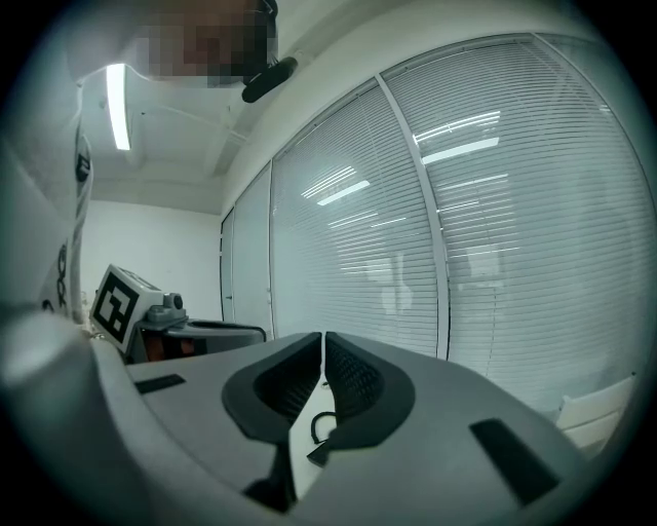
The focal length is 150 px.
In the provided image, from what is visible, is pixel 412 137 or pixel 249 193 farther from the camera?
pixel 249 193

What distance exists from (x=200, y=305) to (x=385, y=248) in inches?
120.96

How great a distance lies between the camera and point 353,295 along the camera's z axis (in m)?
0.689

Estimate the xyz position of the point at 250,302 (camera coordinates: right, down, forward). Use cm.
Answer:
(-77.3, 42.3, 141.8)

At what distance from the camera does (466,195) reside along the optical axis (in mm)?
396

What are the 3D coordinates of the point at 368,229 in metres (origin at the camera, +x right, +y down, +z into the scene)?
(0.170, -0.132, 0.655)

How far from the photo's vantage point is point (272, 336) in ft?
3.651

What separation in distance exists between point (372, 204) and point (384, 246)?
19.2 centimetres

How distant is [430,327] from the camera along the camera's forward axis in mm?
470

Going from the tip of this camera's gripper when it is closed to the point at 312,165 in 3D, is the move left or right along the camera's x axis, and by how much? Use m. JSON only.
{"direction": "left", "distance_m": 0.100}

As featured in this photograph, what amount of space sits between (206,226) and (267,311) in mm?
2520

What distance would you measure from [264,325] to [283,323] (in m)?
0.303

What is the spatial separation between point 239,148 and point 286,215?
245.7 centimetres

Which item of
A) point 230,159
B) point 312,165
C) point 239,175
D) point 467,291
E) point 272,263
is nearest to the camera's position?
point 467,291

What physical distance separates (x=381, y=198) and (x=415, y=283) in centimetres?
36.9

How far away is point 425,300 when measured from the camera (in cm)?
49.1

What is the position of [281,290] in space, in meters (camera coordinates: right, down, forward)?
(-0.335, 0.215, 1.065)

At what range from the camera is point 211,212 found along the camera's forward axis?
2628 mm

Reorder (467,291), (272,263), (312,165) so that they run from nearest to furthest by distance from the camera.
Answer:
1. (467,291)
2. (312,165)
3. (272,263)

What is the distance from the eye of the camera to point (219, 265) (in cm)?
257.3

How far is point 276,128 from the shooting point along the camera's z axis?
4.464 feet

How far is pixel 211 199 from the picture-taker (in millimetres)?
2649

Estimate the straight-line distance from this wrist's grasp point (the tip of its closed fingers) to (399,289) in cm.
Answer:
53.1

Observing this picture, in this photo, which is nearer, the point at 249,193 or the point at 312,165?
the point at 312,165

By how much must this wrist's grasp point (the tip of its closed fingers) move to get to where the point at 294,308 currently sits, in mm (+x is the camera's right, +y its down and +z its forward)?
(-219, 263, 860)

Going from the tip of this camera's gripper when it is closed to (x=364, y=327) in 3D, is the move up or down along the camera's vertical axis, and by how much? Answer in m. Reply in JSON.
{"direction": "down", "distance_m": 0.244}

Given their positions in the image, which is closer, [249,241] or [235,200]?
[249,241]
